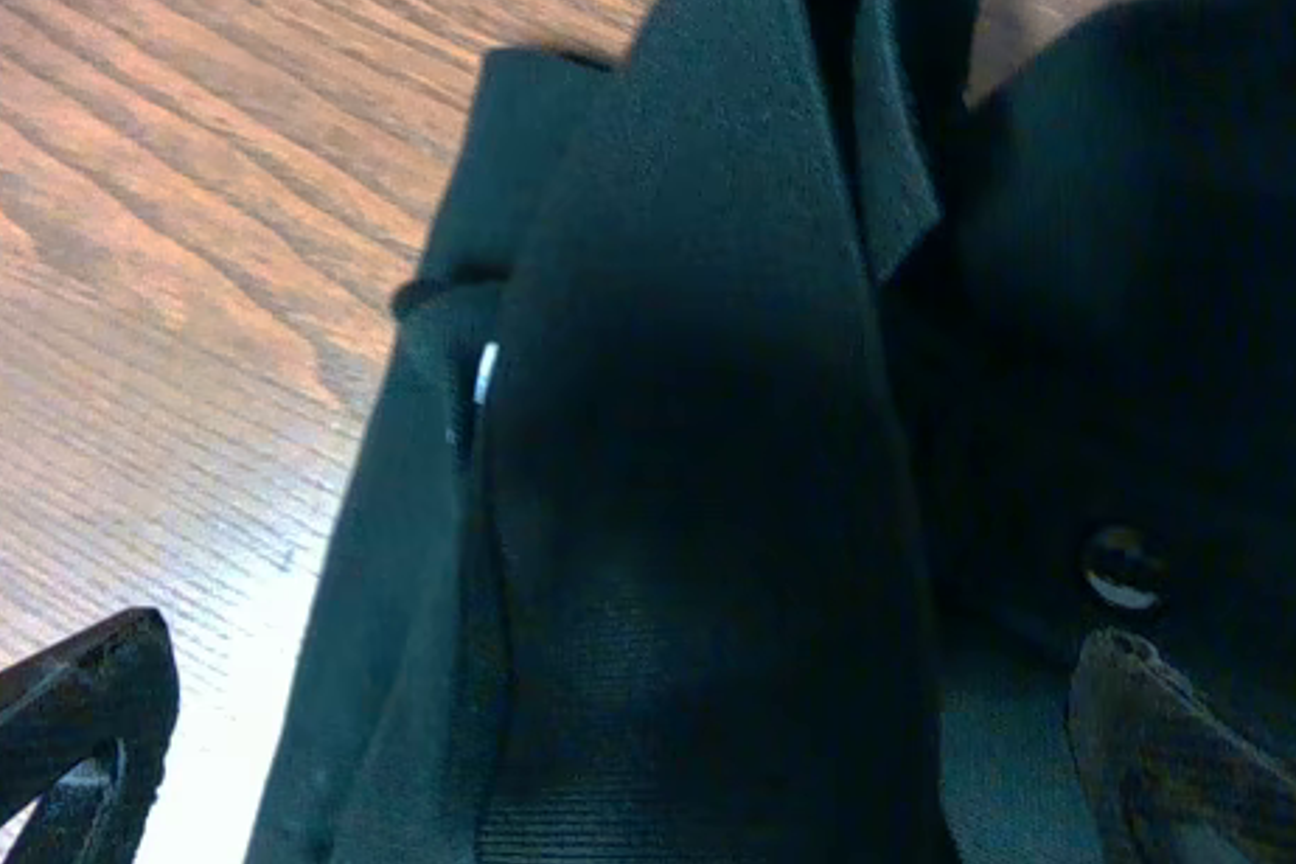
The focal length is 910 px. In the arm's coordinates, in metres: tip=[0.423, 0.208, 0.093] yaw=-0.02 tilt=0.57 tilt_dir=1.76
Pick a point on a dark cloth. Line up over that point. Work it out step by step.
Dark cloth: at (907, 332)
Spot straight below the gripper: (652, 640)
Offset right in the picture ≈ 0.044 m
Offset up in the picture ≈ 0.050 m
Picture right, in the arm's axes = (cos(yaw), sin(yaw)) = (cos(-0.02), sin(-0.02)) = (1.000, -0.020)
Picture up, in the arm's axes = (-sin(yaw), cos(yaw)) = (0.020, 1.000)
Move = offset right × picture right + offset up × picture up = 0.044 × (1.000, -0.020) + 0.050 × (0.020, 1.000) = (0.045, 0.049) m
Target = tip + move = (0.423, 0.208) + (0.045, 0.049) = (0.468, 0.257) m
Length of the move = √(0.045² + 0.049²) = 0.067 m
Lined up before the move (within 0.02 m)? 0.067 ≥ 0.02, so no
